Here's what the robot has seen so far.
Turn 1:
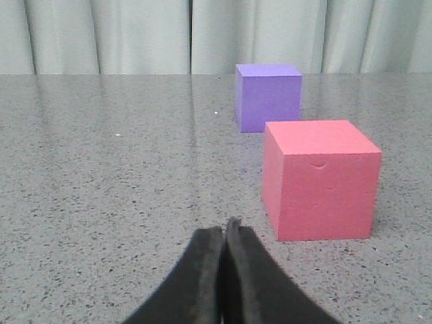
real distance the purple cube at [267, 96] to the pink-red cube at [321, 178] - 20.1 centimetres
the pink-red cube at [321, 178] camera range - 26.5 centimetres
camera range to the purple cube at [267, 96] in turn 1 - 45.0 centimetres
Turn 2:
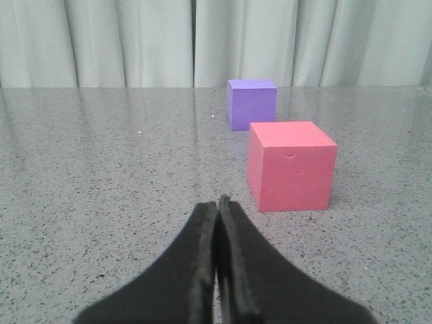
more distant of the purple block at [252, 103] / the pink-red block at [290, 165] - The purple block
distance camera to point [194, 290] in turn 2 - 6.6 centimetres
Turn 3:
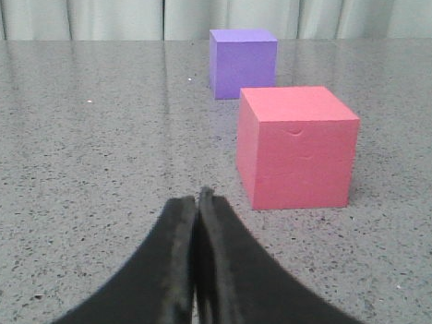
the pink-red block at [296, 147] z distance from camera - 26.9 centimetres
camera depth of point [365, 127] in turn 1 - 48.0 centimetres
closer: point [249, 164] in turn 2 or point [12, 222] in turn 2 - Point [12, 222] in turn 2
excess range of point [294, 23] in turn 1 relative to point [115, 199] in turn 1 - 35.8 centimetres
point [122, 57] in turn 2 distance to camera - 68.9 centimetres
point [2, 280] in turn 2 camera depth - 21.0 centimetres
